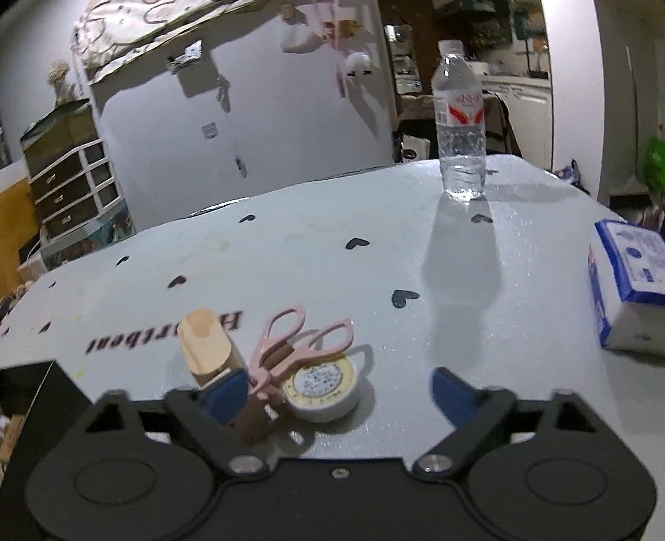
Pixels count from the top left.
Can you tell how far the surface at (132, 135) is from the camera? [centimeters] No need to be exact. I'd estimate 102 cm.
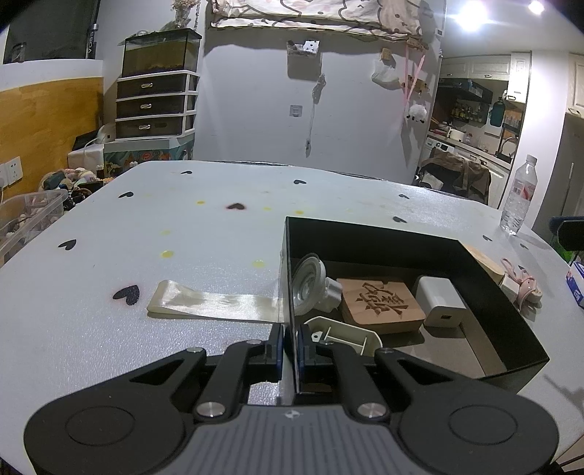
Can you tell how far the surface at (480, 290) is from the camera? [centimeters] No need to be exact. I'd estimate 23 cm.
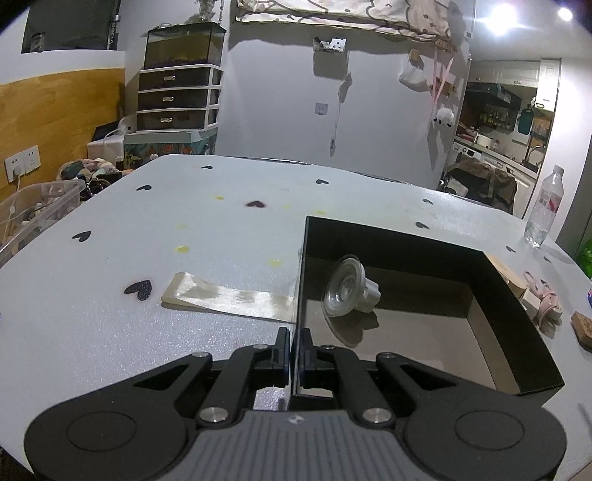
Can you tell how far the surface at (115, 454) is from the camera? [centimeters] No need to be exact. I'd estimate 4 cm.
